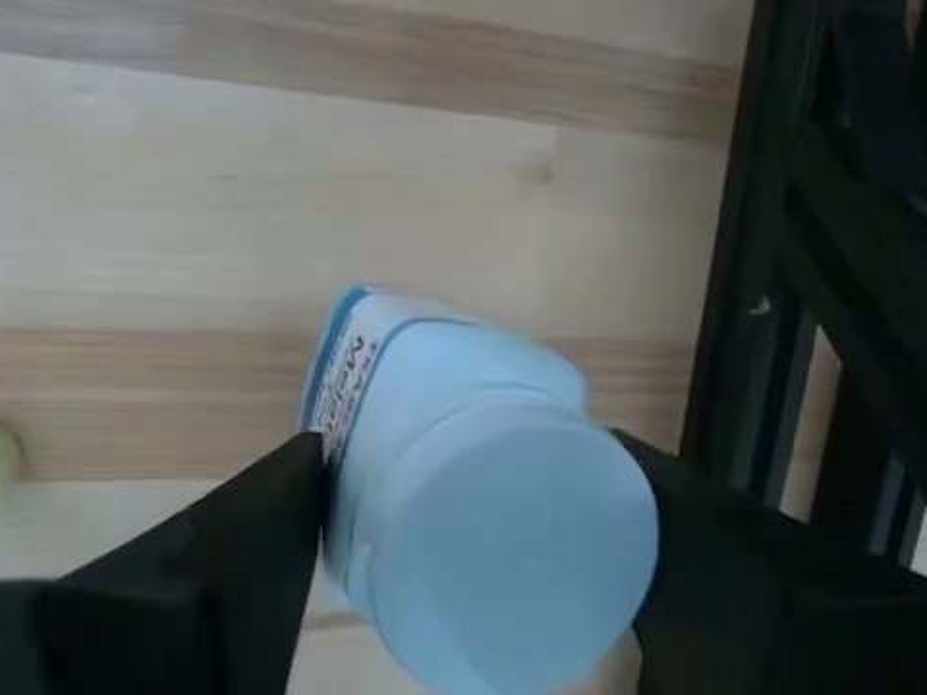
Is the fingertip distance to the bottle near (493, 529) shorter than 0.049 m?
Yes
